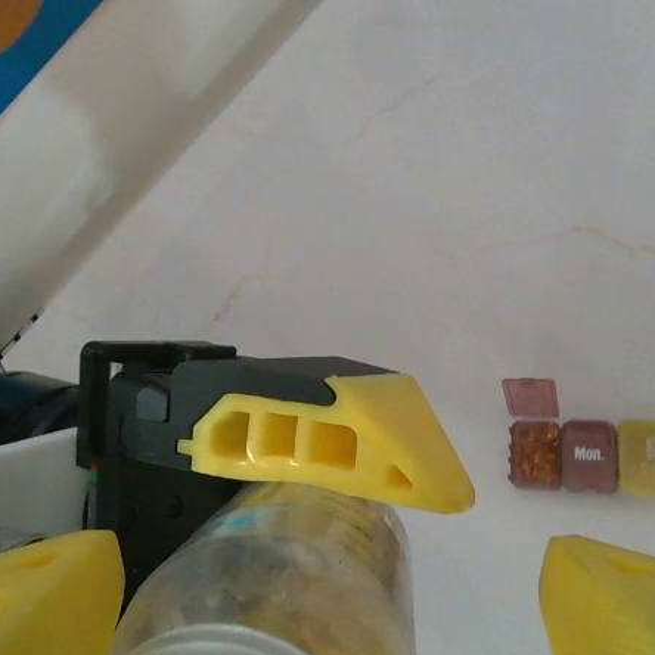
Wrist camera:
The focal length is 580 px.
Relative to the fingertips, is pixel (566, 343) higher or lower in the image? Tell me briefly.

Pixel (566, 343) is higher in the image.

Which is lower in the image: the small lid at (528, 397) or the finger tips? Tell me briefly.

In the image, the finger tips appear lower than the small lid at (528, 397).

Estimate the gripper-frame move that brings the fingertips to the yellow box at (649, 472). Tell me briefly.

Shift 6.6 inches right, 4.7 inches down and 6.9 inches forward.

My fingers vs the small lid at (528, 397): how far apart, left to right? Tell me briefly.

4.3 inches right or so.

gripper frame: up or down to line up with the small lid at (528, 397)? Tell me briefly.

Move the gripper down.

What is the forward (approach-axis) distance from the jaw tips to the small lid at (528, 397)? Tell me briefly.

The small lid at (528, 397) is 8.2 inches ahead.

